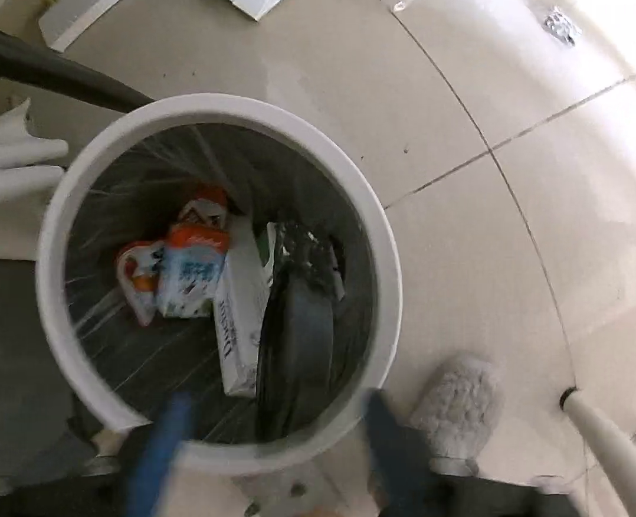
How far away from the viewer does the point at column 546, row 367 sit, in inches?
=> 17.5
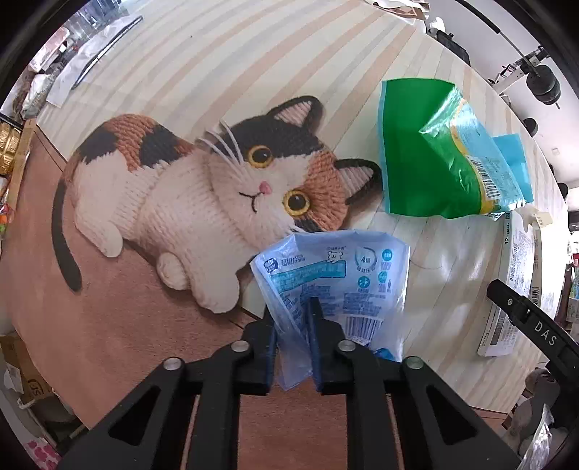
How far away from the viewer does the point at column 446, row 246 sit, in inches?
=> 5.5
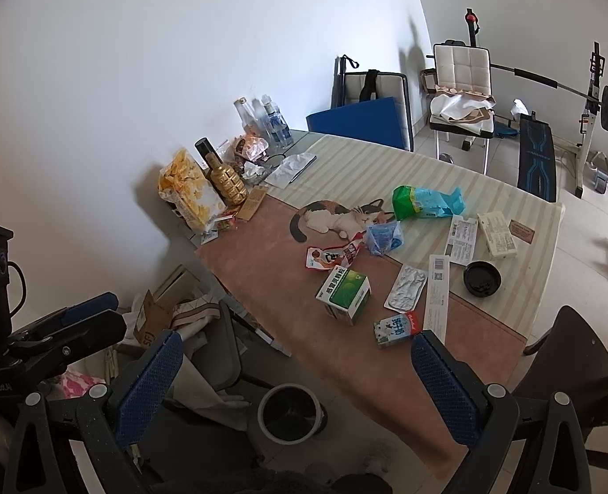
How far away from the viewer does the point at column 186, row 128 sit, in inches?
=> 35.8
